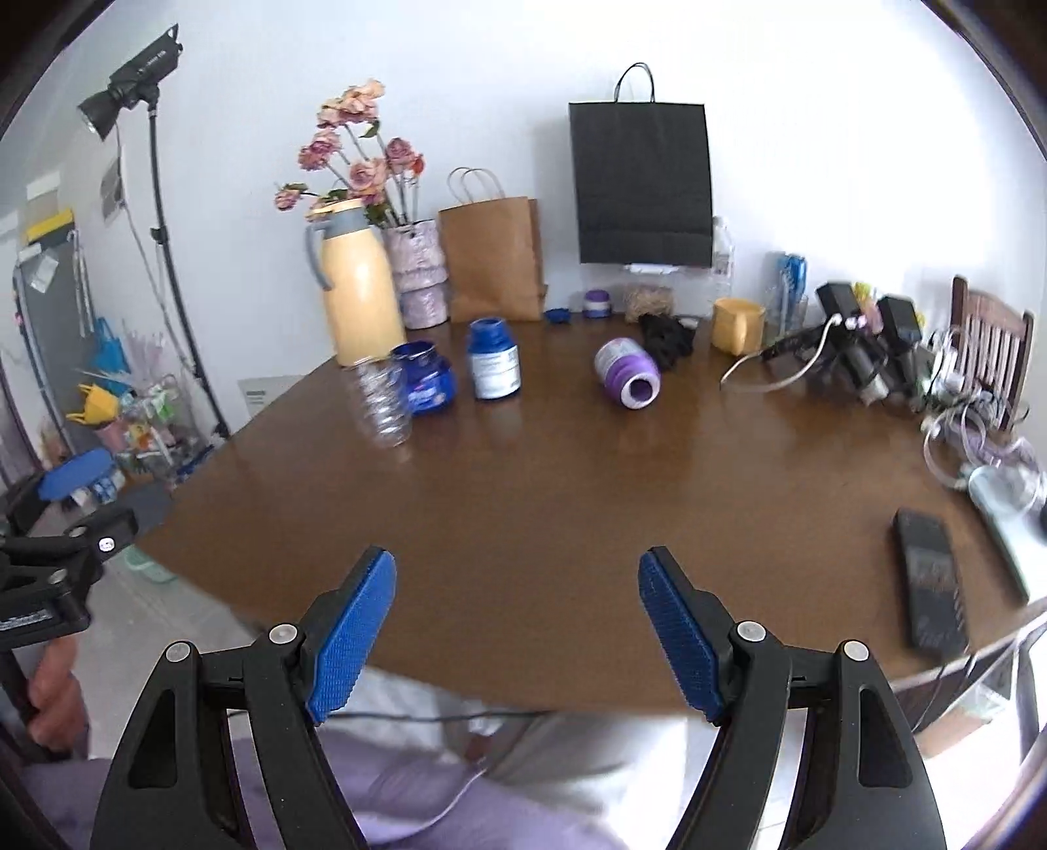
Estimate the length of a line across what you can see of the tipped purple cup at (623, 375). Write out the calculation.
True size ≈ 6.9 cm
Edges: (603, 388), (652, 358)
Size in pixels = √((652 − 603)² + (388 − 358)²) = 57 px
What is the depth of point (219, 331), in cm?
114.1
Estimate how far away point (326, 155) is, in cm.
60.4
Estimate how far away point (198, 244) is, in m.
0.952
